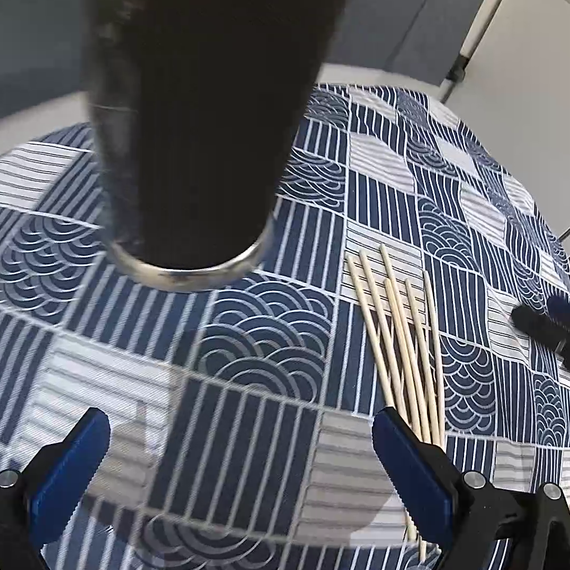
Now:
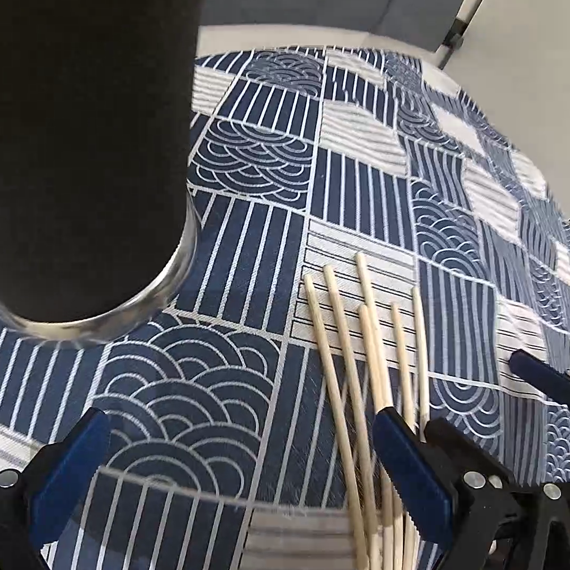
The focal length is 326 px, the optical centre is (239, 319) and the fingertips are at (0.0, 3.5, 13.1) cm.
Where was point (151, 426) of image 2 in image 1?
[248, 348]
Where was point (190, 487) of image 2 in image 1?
[278, 393]
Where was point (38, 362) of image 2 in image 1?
[157, 301]
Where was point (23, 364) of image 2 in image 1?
[141, 302]
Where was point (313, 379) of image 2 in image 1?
[357, 324]
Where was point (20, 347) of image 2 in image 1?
[141, 290]
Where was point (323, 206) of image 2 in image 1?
[355, 212]
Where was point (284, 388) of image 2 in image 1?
[339, 328]
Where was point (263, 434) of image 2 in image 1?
[326, 357]
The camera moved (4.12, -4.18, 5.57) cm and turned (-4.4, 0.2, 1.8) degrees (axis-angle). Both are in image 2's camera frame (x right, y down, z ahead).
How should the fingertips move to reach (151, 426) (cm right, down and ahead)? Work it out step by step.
Same point in image 1: (248, 348)
Lens distortion: small
Without the rotation = (248, 348) rotated by (4.4, -0.2, -1.8) degrees = (247, 323)
Disparity in y = 323 - 426 = -103 px
Pixels from centre = 323 - 319 = 4 px
Depth = (focal length * move down - pixels from centre * move ahead) / disparity = (326 * (-4.18) - 4 * 5.57) / (-103) = (-1362.68 - 22.28) / (-103) = -1384.96 / (-103) = 13.4 cm
Right of the camera ≈ -3.9 cm
Down from the camera ≈ 4.7 cm
From the fingertips = (right, down, depth) - fingertips = (-3.9, 4.7, 13.4) - (0.0, 3.5, 13.1) = (-3.9, 1.2, 0.3) cm
Would closing now pinch that exact spot? maybe
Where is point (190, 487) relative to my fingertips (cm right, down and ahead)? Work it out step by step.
Same point in image 1: (278, 393)
Lens distortion: too large to triangulate
Depth by eye ≈ 11.8 cm
Right of the camera ≈ -2.0 cm
Down from the camera ≈ 6.8 cm
From the fingertips = (right, down, depth) - fingertips = (-2.0, 6.8, 11.8) - (0.0, 3.5, 13.1) = (-2.0, 3.3, -1.3) cm
Would closing now pinch that exact spot? no
